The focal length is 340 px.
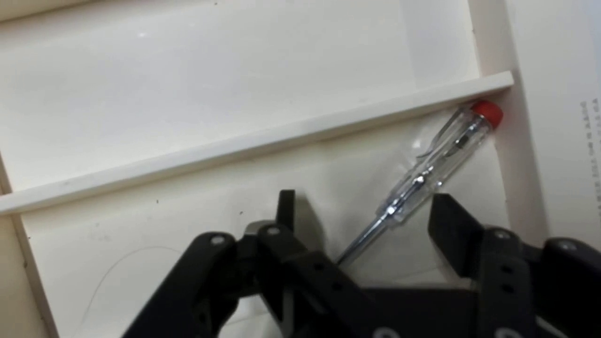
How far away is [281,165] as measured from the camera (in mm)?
173

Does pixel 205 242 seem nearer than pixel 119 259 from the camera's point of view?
Yes

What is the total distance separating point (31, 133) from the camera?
16.7 centimetres

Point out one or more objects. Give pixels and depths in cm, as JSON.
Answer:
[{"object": "divider", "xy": [263, 136], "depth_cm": 16.2}]

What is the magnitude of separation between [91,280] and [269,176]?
105 millimetres

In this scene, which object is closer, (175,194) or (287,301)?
(287,301)

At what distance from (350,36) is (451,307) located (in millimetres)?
129

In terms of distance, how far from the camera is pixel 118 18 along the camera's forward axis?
164 millimetres

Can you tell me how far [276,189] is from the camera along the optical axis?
0.174m

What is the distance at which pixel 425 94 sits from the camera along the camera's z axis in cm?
16.7

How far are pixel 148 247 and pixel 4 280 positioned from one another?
0.064 meters

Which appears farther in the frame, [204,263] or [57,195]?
[57,195]

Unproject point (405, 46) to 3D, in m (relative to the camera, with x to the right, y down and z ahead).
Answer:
(0.051, -0.061, 0.169)

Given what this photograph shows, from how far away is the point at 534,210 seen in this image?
0.525 feet

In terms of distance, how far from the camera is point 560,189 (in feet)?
0.501

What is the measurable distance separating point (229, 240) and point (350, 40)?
0.113 meters

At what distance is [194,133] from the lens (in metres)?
0.170

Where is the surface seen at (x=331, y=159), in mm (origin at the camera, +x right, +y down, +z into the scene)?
(15, -6, 174)
